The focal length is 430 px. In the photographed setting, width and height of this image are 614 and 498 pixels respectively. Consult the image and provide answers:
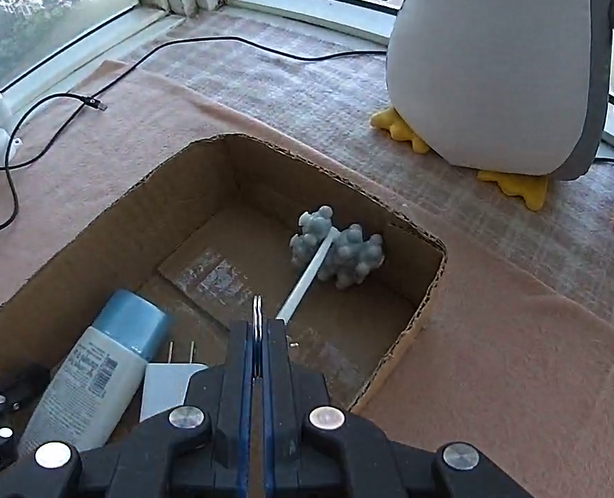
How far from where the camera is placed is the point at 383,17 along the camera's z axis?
412mm

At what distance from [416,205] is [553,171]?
0.107 meters

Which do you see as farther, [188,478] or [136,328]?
[136,328]

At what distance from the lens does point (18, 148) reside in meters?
0.381

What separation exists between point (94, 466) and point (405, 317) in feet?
0.648

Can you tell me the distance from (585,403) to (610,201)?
167mm

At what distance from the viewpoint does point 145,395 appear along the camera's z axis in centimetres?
20.3

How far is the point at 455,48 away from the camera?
0.244 metres

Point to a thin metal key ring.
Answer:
[256,308]

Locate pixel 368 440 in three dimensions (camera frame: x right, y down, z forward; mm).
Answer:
(12, 36, 76)

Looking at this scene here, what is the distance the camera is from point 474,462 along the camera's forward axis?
0.223ft

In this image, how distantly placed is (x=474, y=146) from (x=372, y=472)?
10.42 inches

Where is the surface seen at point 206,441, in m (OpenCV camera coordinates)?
(-0.019, 0.038, 0.076)

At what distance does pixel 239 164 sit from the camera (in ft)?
0.912

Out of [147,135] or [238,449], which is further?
[147,135]

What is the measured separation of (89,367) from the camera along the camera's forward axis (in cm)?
20.3

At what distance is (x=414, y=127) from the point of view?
309 millimetres

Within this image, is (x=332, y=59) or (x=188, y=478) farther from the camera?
(x=332, y=59)
